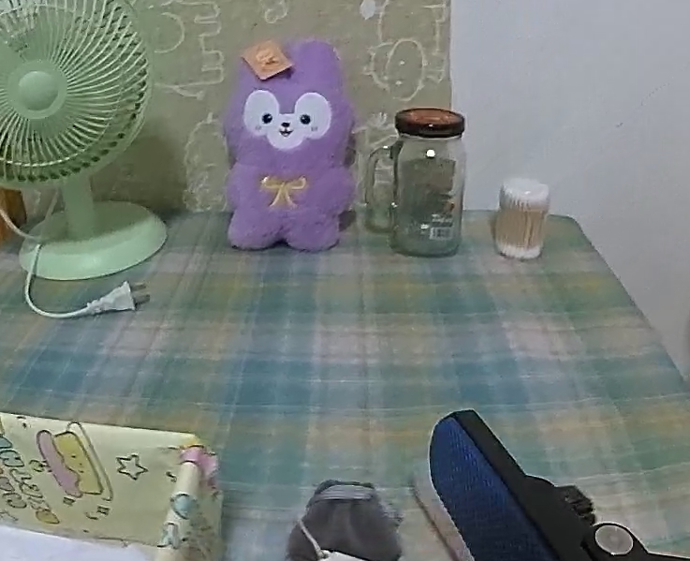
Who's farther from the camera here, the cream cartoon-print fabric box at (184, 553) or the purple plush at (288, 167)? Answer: the purple plush
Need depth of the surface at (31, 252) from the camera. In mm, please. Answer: 571 mm
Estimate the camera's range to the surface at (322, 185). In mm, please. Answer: 588 mm
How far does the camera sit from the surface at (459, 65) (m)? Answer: 0.626 m
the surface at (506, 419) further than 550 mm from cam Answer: no
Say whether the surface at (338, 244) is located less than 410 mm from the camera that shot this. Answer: no
